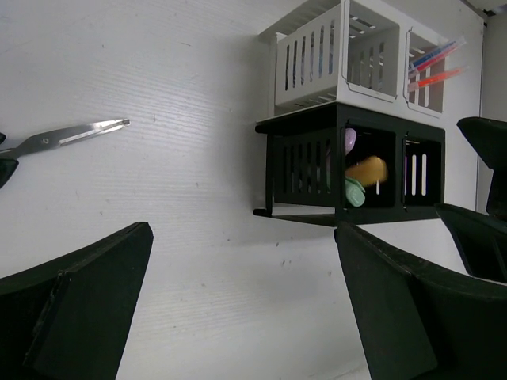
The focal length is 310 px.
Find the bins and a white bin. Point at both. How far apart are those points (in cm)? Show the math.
Bins: pixel (348, 112), depth ≈ 27.4 cm
White bin: pixel (317, 55), depth ≈ 29.8 cm
Offset in the image plane ≈ 6.5 cm
Depth offset = 29.8 − 27.4 = 2.4 cm
Total distance = √(offset in the image plane² + depth offset²) = √(6.5² + 2.4²) = 6.9 cm
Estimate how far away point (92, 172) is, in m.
0.278
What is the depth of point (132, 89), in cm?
29.5
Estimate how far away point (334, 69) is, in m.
0.272
